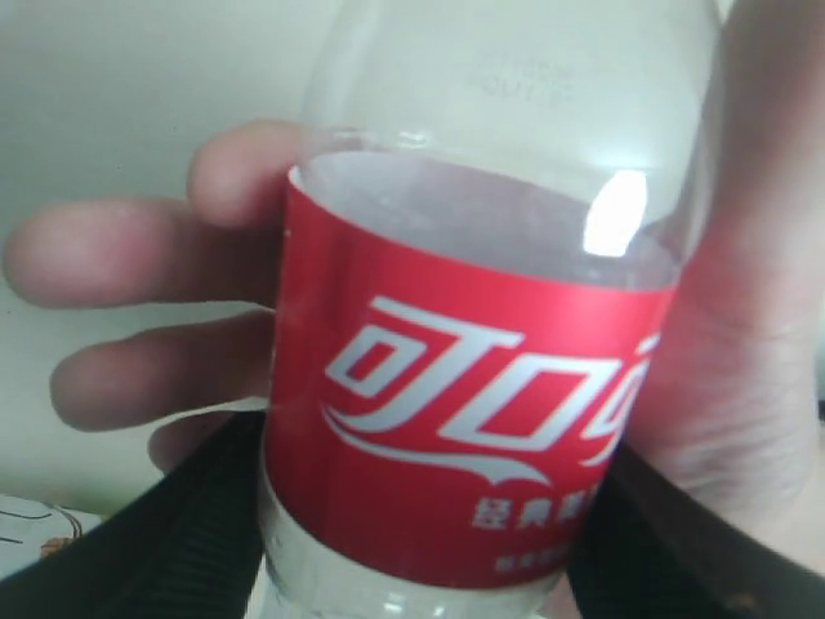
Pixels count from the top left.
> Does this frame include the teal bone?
no
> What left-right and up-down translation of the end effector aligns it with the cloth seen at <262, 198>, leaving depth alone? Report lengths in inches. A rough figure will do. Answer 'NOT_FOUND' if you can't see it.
NOT_FOUND
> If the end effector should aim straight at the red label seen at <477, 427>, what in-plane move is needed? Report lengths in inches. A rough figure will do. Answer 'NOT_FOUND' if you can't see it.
right by 0 inches / up by 1 inch
